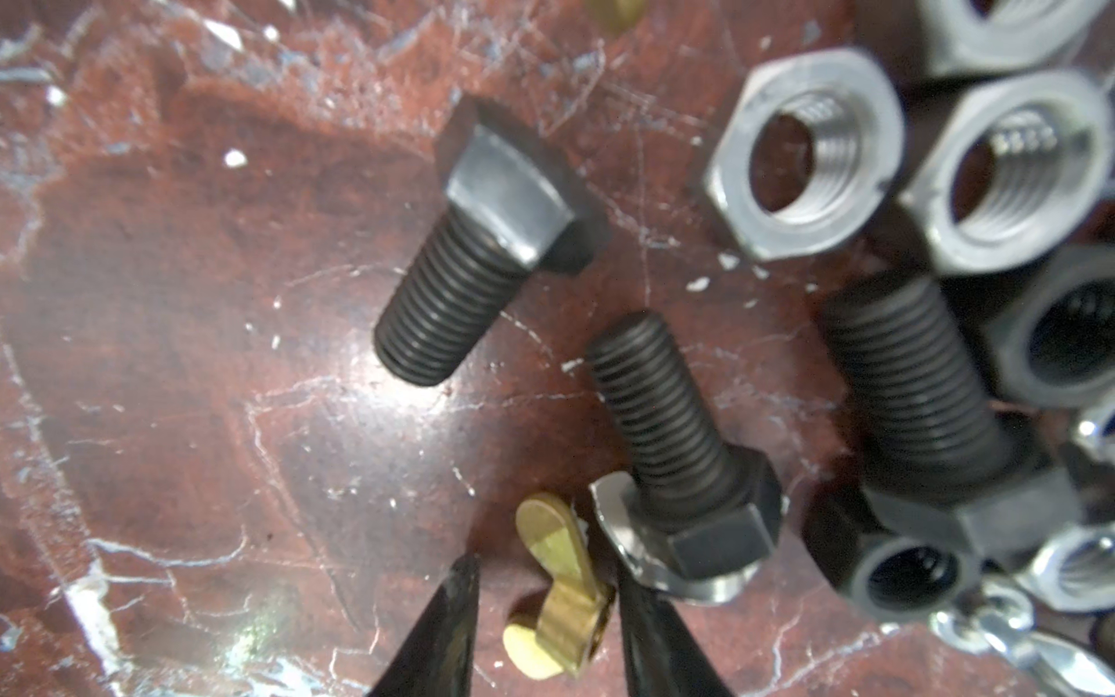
open gripper how much for the small shiny silver nut at (830, 88)?
The real width of the small shiny silver nut at (830, 88) is roughly 0.024 meters.
Determine whether the small shiny silver nut at (830, 88) or the dark nut at (896, 577) is closer to the camera.
In the depth comparison of the small shiny silver nut at (830, 88) and the dark nut at (896, 577), the closer one is the small shiny silver nut.
How far is the dark nut at (896, 577) away from the small shiny silver nut at (830, 88)?
Going straight from the dark nut at (896, 577) to the small shiny silver nut at (830, 88) covers 0.087 meters.
